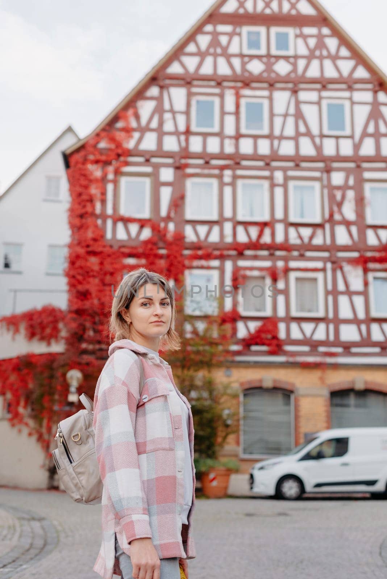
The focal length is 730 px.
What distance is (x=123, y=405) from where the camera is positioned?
7.80 feet

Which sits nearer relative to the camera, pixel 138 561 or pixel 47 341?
pixel 138 561

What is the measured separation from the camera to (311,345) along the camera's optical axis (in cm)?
2033

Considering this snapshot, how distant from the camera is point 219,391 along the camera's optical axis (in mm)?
19016

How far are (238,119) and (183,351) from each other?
24.3 ft

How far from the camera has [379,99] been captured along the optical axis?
2184 centimetres

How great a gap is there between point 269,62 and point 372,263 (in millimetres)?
6908

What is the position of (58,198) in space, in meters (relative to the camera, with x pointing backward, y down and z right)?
(-28.92, -3.63, -5.37)

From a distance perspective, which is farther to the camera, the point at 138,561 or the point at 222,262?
the point at 222,262

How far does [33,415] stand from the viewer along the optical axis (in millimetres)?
20156

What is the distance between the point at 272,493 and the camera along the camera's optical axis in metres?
16.4

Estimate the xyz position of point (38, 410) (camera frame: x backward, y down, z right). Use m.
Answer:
(-20.05, 3.35, -4.27)

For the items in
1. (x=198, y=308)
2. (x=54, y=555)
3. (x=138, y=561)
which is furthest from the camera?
(x=198, y=308)

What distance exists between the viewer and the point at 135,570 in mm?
2205

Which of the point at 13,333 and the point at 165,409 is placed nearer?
the point at 165,409

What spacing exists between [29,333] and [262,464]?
736cm

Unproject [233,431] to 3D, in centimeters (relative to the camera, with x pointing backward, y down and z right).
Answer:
(-1889, 369, 103)

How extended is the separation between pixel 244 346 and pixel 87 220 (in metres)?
5.69

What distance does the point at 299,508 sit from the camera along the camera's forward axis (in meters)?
14.1

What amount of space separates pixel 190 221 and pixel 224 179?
65.2 inches

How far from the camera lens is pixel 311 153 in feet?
70.6

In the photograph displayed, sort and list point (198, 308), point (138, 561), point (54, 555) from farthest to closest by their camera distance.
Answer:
point (198, 308)
point (54, 555)
point (138, 561)

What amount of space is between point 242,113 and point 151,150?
9.82 feet
